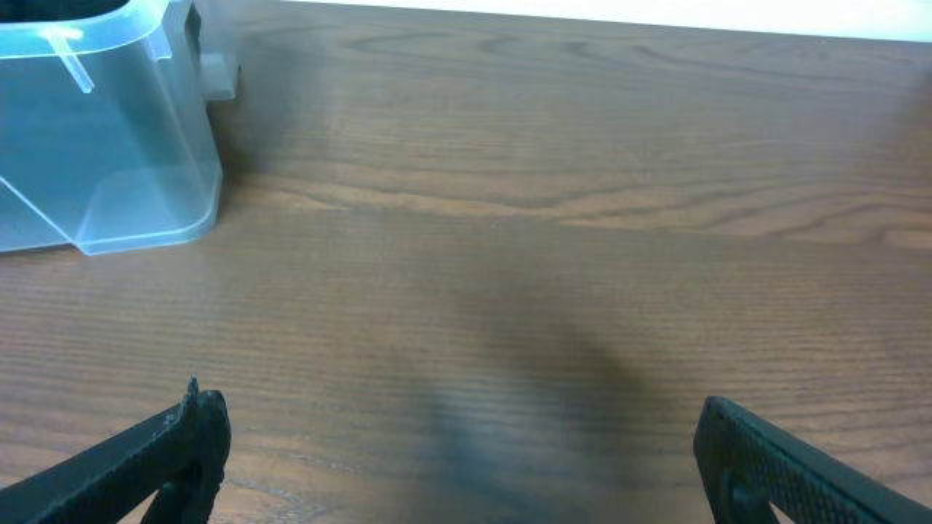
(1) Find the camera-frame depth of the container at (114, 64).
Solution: About 206 millimetres.
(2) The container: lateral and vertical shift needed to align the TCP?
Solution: 154 millimetres to the left, 64 millimetres up.
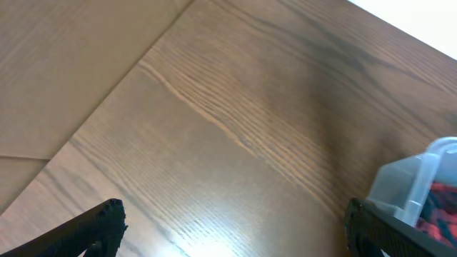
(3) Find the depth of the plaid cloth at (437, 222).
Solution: About 255 millimetres.
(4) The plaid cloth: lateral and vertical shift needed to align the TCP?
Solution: 231 millimetres to the right, 133 millimetres down.
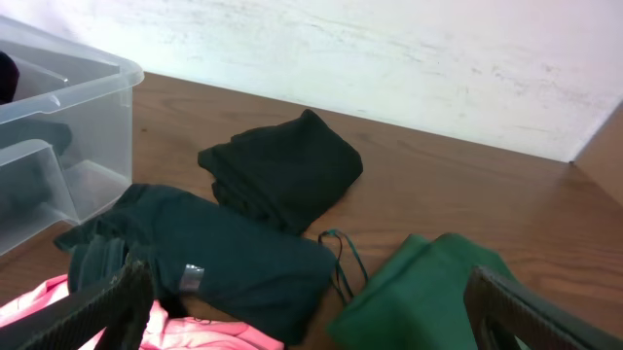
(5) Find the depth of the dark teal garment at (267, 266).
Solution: About 243 millimetres.
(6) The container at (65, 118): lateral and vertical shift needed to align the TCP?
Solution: 185 millimetres to the left, 11 millimetres up.
